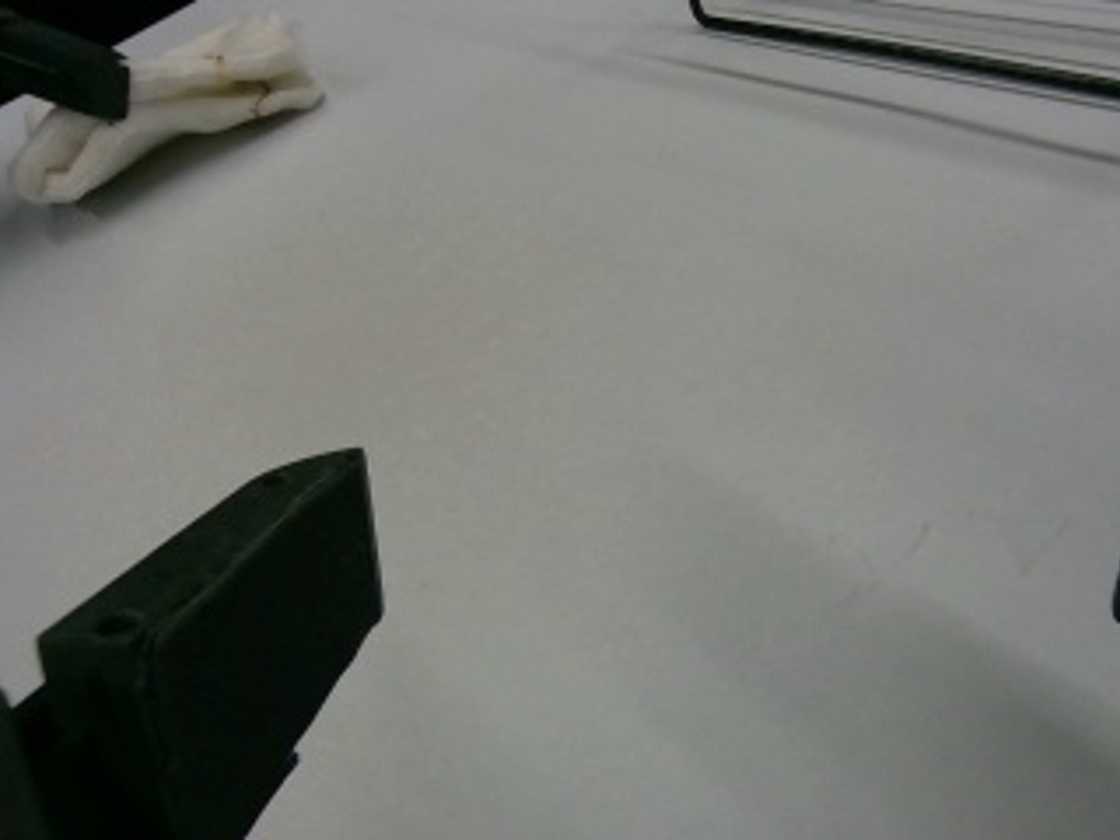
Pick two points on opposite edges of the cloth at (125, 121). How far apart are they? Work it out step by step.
Real size ≈ 13.3 cm
Edges: (10, 166), (300, 53)
Size in pixels = √((300 − 10)² + (166 − 53)²) = 311 px
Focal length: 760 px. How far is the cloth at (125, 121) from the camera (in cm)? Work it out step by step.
Depth = focal length × real size ÷ size in pixels = 760 × 13.3 ÷ 311 = 32.5 cm
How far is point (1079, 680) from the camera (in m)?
0.122
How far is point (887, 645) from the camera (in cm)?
13.3
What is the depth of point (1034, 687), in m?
0.123
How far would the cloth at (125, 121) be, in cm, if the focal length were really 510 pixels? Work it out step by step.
Depth = focal length × real size ÷ size in pixels = 510 × 13.3 ÷ 311 = 21.8 cm
